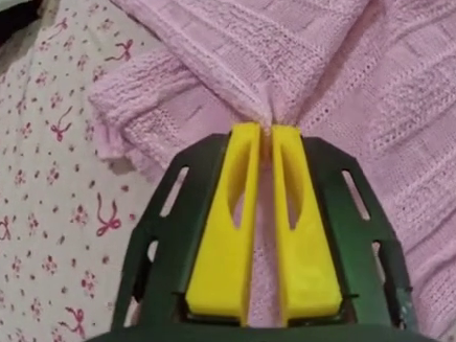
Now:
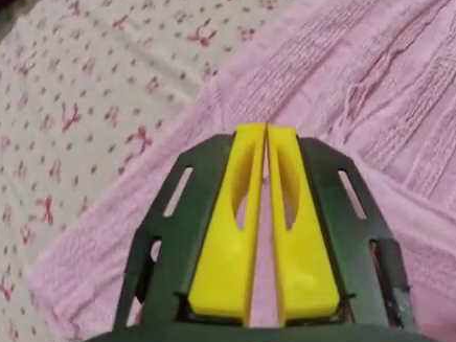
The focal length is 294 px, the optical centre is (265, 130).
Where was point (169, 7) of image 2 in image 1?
out of view
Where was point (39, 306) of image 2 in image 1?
[91, 142]
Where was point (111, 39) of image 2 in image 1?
out of view
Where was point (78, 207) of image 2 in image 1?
[159, 43]
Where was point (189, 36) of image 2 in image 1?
out of view
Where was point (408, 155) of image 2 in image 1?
out of view
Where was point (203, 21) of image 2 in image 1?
out of view
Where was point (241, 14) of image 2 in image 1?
out of view
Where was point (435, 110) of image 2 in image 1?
out of view
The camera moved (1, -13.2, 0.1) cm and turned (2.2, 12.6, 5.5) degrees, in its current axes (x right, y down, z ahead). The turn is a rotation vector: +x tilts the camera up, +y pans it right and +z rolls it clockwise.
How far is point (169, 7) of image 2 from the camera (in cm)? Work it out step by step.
Same point in image 1: out of view, so can't triangulate
Estimated depth ≈ 31.6 cm
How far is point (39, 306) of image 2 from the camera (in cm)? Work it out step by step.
Same point in image 1: (91, 142)
Lens distortion: too large to triangulate
Estimated depth ≈ 20.0 cm
